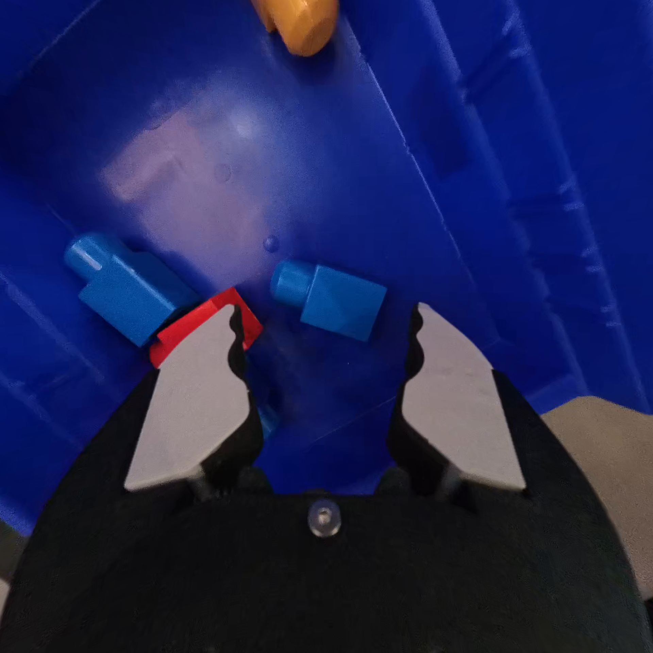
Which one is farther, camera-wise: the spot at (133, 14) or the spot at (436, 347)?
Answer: The spot at (133, 14)
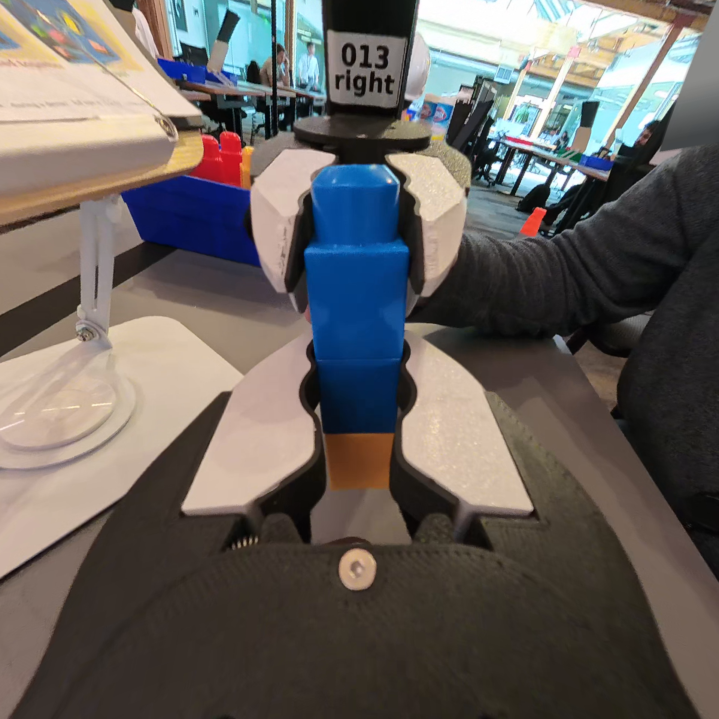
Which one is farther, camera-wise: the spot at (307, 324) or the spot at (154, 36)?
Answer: The spot at (154, 36)
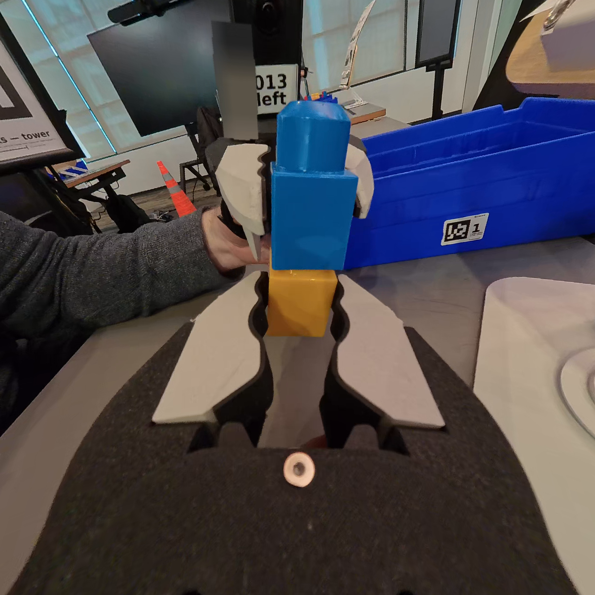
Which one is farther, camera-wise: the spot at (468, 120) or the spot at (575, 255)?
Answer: The spot at (468, 120)
